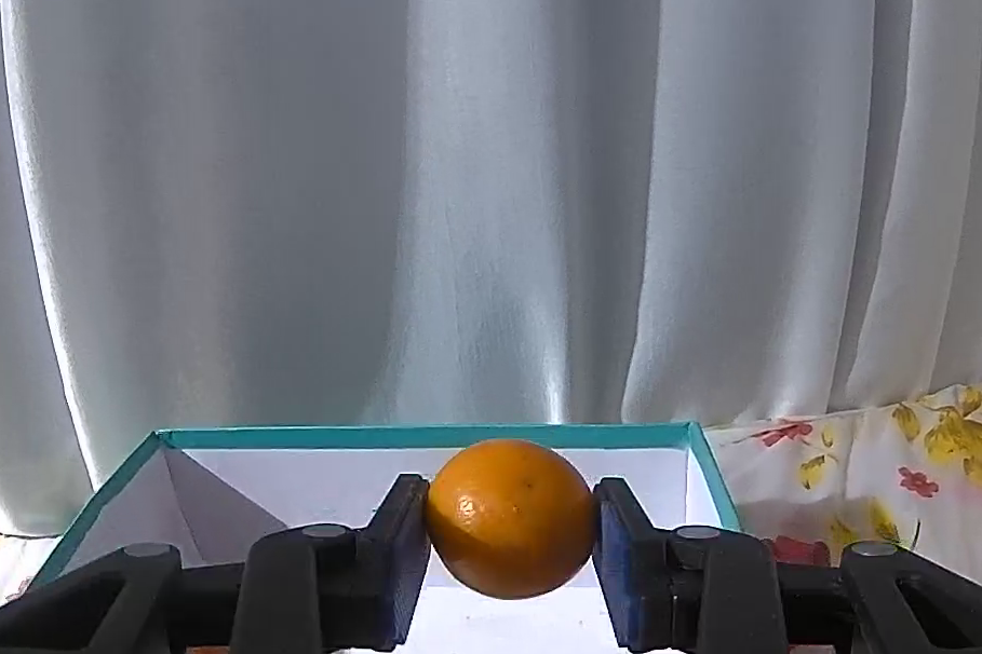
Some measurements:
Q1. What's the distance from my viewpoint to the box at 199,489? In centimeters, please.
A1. approximately 42cm

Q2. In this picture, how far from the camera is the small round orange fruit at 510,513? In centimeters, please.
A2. approximately 13cm

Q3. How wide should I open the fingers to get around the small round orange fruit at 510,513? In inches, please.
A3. approximately 1in

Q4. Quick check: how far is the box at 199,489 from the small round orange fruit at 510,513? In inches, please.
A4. approximately 14in

